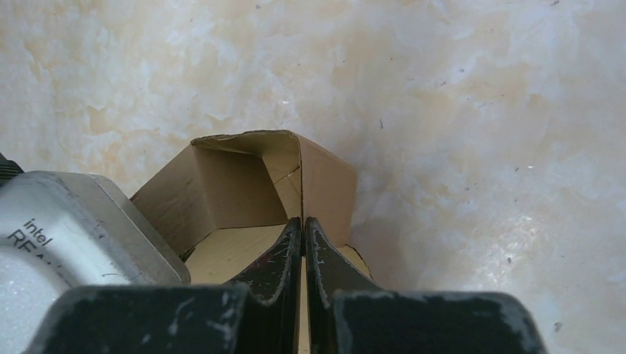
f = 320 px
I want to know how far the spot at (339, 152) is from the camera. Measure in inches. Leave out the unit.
8.8
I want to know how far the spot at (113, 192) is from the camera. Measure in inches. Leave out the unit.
3.2
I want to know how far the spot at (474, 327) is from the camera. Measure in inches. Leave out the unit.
1.2
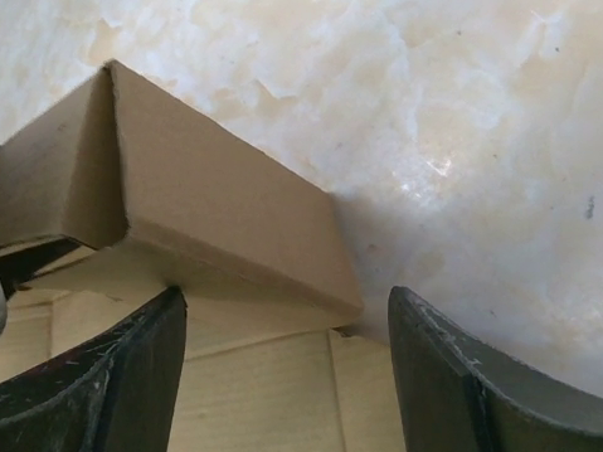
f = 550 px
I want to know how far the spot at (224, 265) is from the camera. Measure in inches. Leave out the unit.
5.2
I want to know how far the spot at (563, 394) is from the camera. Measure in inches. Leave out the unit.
3.1
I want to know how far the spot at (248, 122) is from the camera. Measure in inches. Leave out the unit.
9.3
